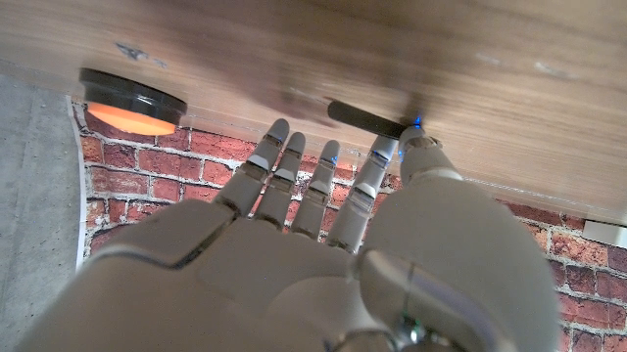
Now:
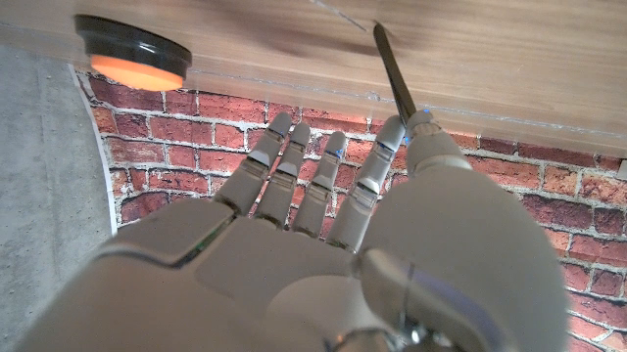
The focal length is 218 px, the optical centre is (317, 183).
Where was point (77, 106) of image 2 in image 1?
[67, 134]
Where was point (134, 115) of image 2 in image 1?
[124, 146]
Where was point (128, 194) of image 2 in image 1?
[103, 225]
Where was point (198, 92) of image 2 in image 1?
[192, 129]
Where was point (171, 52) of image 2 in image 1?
[168, 104]
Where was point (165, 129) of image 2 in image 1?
[153, 161]
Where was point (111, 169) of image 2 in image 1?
[88, 199]
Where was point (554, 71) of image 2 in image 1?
[500, 155]
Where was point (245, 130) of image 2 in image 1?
[234, 168]
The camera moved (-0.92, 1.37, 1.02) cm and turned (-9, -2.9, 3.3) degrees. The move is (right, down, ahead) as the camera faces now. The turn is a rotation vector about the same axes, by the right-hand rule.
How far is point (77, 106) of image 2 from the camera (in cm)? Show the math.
Same point in image 1: (67, 134)
Lens distortion: small
Without the rotation = (67, 134) rotated by (9, 2.9, -3.3) degrees = (78, 115)
Parallax in y = 115 - 106 = 9 px, too small to triangulate
Depth ≈ 51.7 cm
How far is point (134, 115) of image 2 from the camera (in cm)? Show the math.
Same point in image 1: (124, 146)
Lens distortion: small
Without the rotation = (124, 146) rotated by (9, 2.9, -3.3) degrees = (134, 123)
Parallax in y = 123 - 115 = 8 px, too small to triangulate
Depth ≈ 62.6 cm
